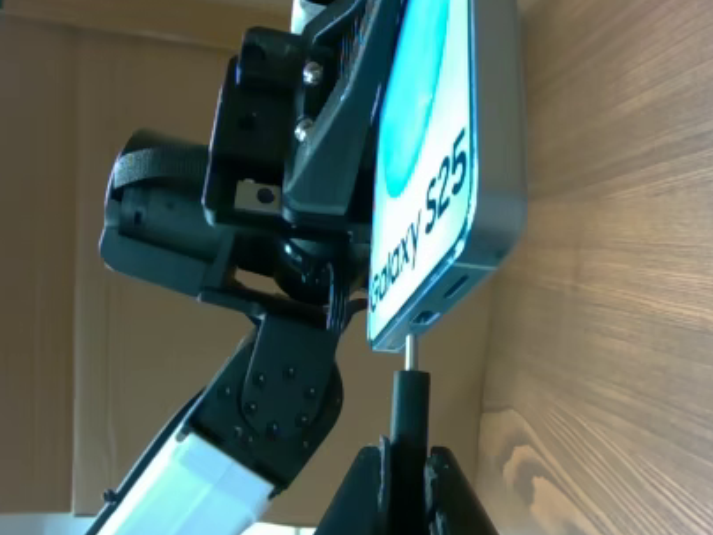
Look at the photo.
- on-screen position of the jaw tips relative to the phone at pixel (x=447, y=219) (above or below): below
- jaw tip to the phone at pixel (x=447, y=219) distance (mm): 44
